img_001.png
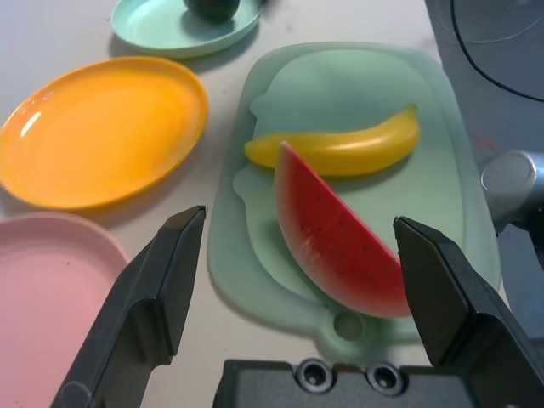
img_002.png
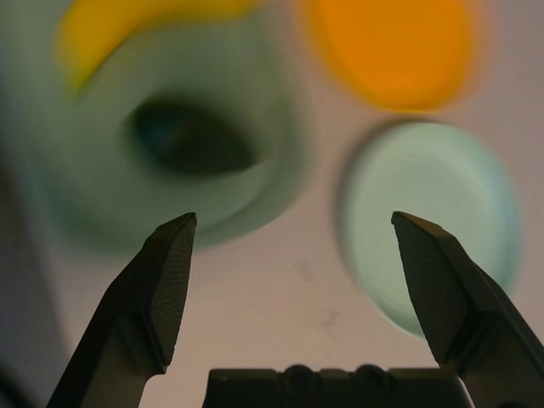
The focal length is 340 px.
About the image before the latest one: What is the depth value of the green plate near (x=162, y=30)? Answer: 16.1 inches
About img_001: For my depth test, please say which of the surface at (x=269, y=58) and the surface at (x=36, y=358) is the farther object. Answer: the surface at (x=269, y=58)
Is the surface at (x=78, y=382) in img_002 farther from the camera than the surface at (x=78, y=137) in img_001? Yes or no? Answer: no
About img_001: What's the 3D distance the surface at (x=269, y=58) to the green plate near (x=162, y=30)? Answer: 6.0 inches
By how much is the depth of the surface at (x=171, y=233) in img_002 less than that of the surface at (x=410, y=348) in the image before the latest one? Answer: 3.0 inches
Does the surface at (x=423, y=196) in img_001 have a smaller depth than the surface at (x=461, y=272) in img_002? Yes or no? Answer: no
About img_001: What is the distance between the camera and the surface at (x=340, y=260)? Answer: 6.6 inches
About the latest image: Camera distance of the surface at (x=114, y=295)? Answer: 3.2 inches
